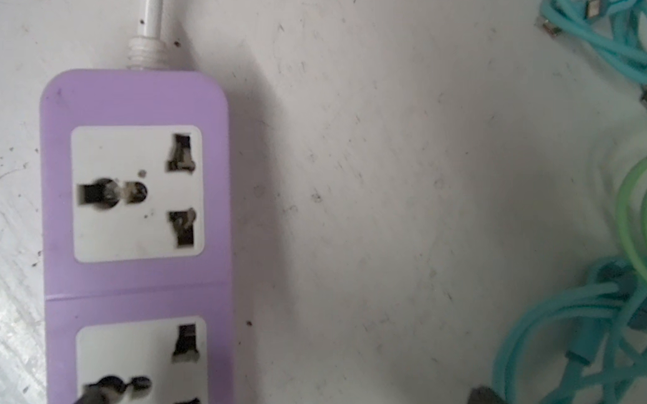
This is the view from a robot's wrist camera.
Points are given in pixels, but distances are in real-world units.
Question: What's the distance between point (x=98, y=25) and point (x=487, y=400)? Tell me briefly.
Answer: ~147 millimetres

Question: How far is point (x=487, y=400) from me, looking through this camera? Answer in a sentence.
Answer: It's roughly 93 millimetres from the lens.

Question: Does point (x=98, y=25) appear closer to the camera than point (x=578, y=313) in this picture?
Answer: Yep.

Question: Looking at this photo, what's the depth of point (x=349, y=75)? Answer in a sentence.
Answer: Point (x=349, y=75) sits about 155 millimetres away.

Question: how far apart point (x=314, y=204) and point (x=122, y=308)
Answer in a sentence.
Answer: I get 72 millimetres.

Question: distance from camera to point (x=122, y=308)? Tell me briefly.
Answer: Depth: 111 millimetres.

